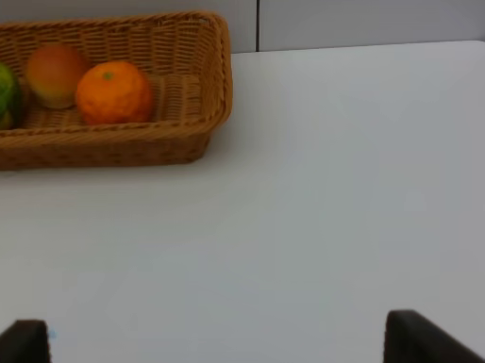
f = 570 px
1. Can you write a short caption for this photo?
A brown woven basket holding colorful round produce sits at the far left of a plain white table.
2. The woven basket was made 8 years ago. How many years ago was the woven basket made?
It was made 8 years ago.
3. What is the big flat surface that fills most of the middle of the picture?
A white tabletop
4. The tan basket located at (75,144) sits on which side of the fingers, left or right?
Left, no doubt.
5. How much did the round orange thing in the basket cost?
I can't tell what it cost from a photo.
